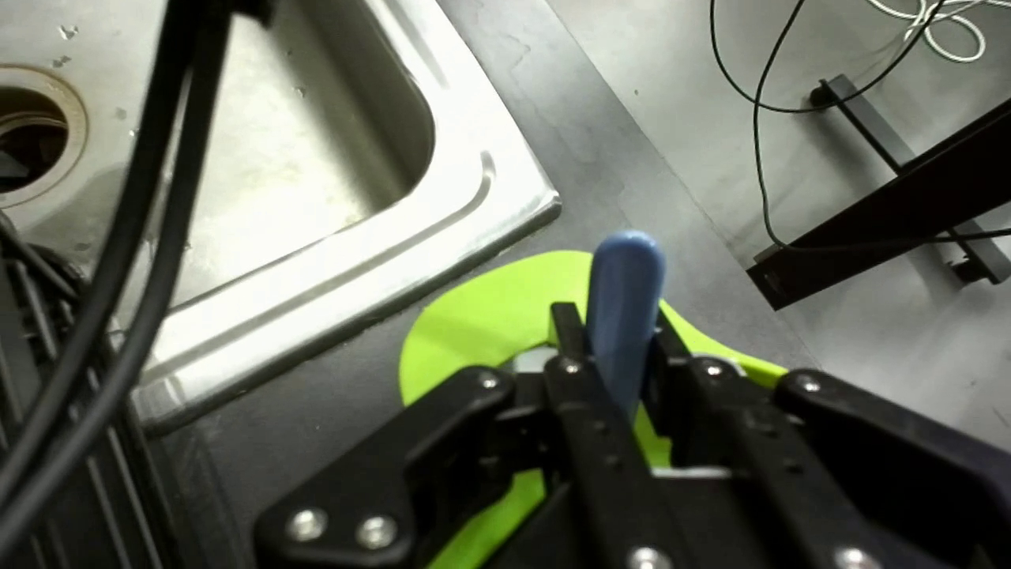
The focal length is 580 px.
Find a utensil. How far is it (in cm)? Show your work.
Position in the image: (625, 288)
Endpoints: (587, 317), (654, 329)
Apparent size = √((654 - 587)² + (329 - 317)²) = 68 px
True size ≈ 1.7 cm
Distance = focal length · true size / apparent size = 580 · 1.7 / 68 = 14.5 cm
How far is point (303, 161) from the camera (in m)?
0.407
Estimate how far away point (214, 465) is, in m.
0.231
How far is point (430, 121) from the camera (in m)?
0.295
